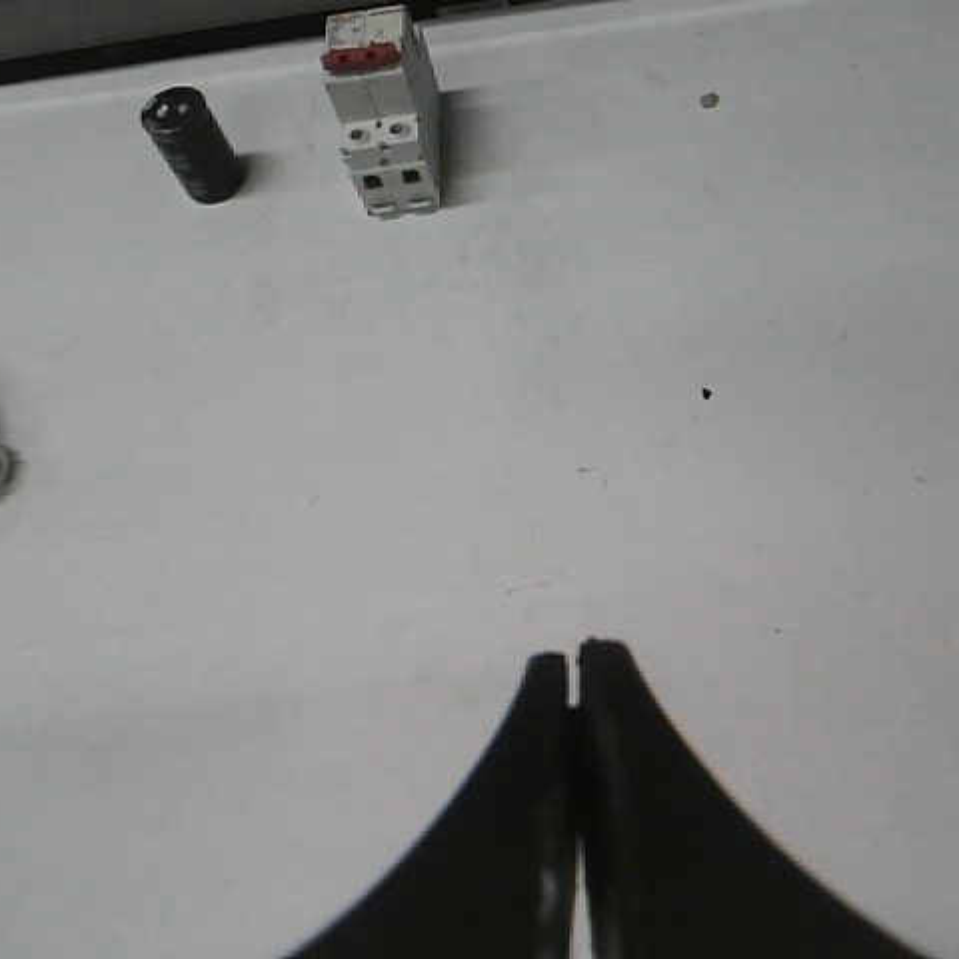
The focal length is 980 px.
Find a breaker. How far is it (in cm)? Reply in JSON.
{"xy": [378, 70], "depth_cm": 41.5}
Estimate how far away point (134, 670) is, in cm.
36.5
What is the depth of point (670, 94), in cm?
48.1
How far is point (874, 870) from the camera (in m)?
0.30
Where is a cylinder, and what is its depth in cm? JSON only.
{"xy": [178, 118], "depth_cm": 44.6}
